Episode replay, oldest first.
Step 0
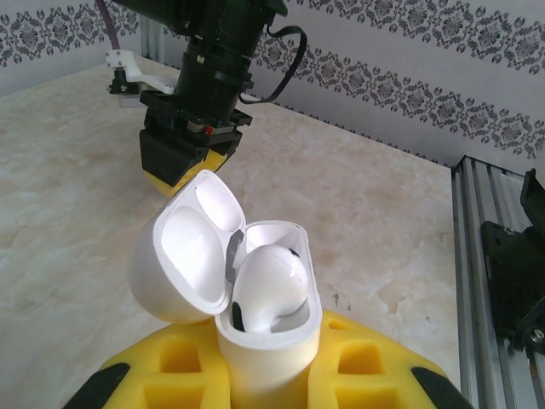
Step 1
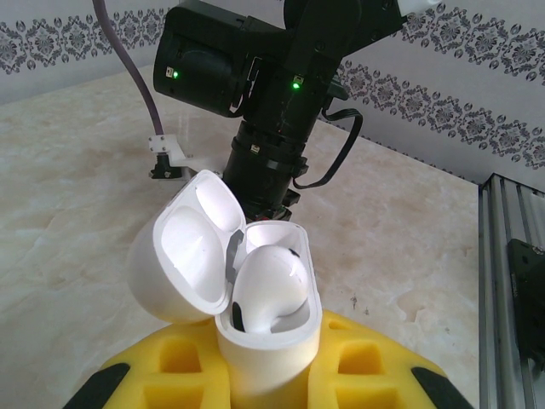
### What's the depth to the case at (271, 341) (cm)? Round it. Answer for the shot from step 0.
6 cm

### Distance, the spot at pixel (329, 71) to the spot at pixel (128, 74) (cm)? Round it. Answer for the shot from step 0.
46 cm

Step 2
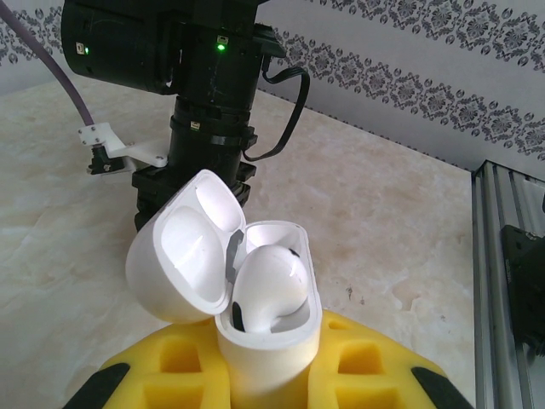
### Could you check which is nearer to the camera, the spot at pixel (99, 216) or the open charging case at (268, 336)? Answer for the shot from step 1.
the open charging case at (268, 336)

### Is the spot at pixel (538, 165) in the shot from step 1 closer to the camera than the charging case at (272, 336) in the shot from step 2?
nope

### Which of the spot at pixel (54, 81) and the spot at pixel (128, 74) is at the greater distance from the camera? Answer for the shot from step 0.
the spot at pixel (54, 81)

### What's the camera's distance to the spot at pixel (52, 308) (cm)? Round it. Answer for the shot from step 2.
28 cm

